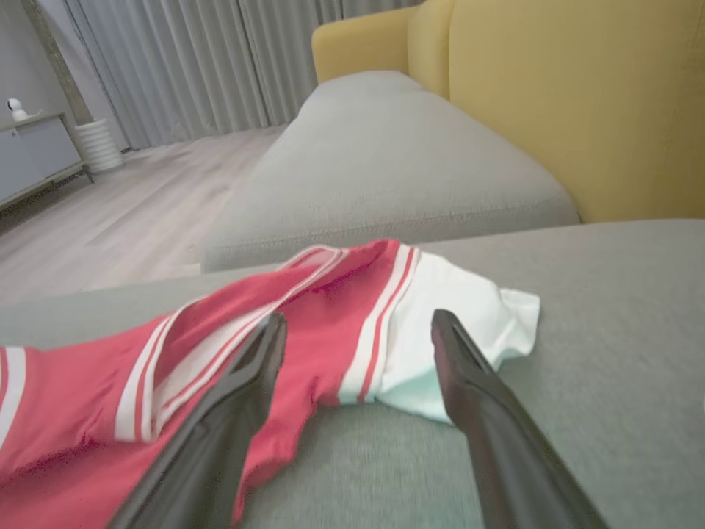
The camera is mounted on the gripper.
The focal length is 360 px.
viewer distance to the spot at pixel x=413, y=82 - 62.8 in.
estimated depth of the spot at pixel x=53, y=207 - 86.7 in.
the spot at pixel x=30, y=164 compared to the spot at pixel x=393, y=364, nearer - The spot at pixel x=393, y=364.
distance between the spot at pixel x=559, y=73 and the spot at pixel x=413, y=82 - 45.1 in.
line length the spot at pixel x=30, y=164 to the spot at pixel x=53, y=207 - 10.3 in.
